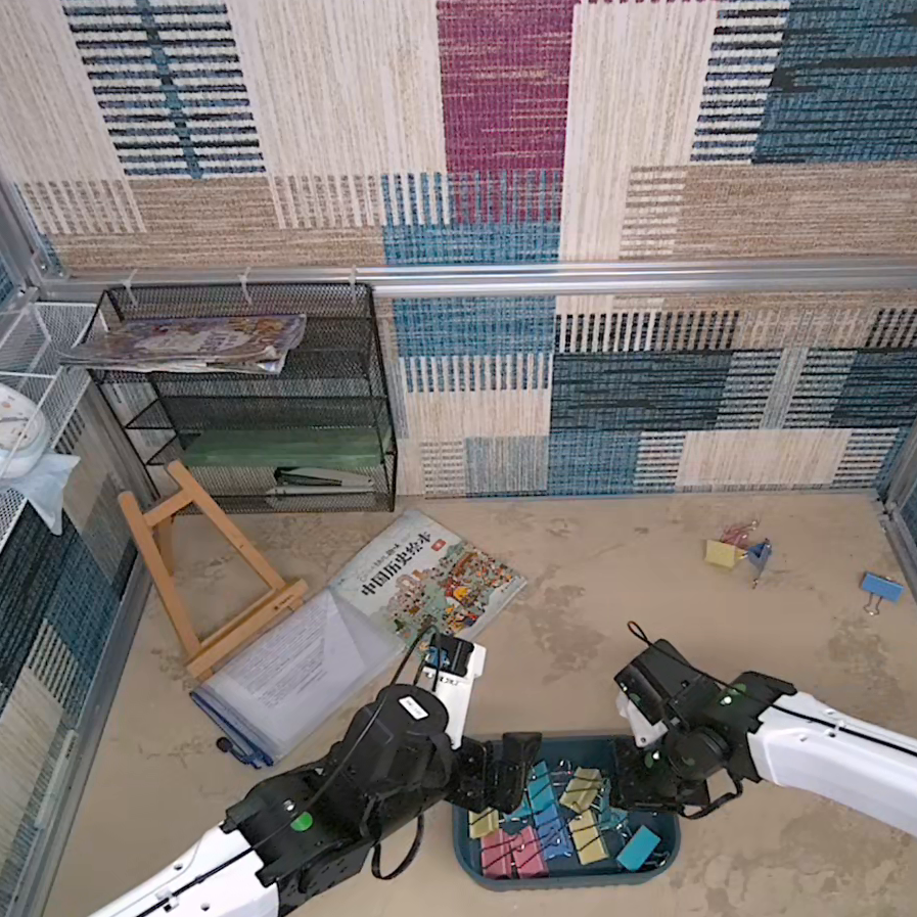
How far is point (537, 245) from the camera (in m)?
0.941
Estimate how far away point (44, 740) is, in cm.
96.4
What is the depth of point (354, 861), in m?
0.553
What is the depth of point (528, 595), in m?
1.113
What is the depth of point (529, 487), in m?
1.257
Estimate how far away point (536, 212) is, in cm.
90.8
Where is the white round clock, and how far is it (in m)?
(7, 429), 0.772 m
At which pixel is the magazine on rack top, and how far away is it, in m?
(260, 344), 0.885 m
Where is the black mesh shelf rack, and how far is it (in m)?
(311, 433), 1.105 m
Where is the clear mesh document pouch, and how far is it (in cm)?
(275, 699), 100.5 cm
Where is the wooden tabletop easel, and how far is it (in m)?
(202, 661), 0.992 m
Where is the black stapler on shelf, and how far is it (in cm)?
(287, 475), 112.4 cm
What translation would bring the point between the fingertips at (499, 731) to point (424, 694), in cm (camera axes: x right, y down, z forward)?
-5.7, -6.2, -16.8
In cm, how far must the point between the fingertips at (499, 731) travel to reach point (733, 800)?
22.4
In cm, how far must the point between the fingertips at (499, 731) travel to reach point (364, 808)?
22.9
